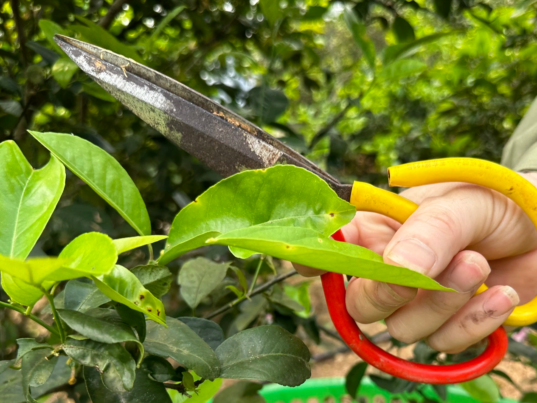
the rusty metal blade at (x=188, y=115) length: 4.4 inches
estimated width of the rusty metal blade at (x=188, y=115): 0.7 inches
the rusty metal blade at (x=188, y=115) distance to camera: 8.5 inches
distance camera to the red scissor handle at (x=398, y=362): 9.6 inches
